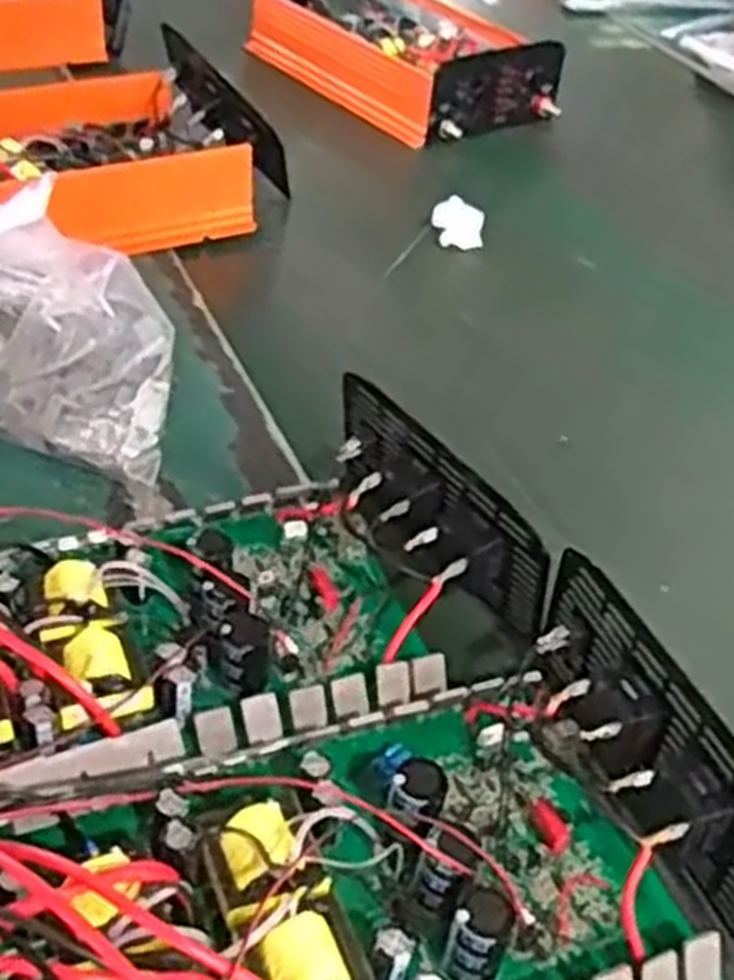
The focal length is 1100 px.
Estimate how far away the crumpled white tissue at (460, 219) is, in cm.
101.3
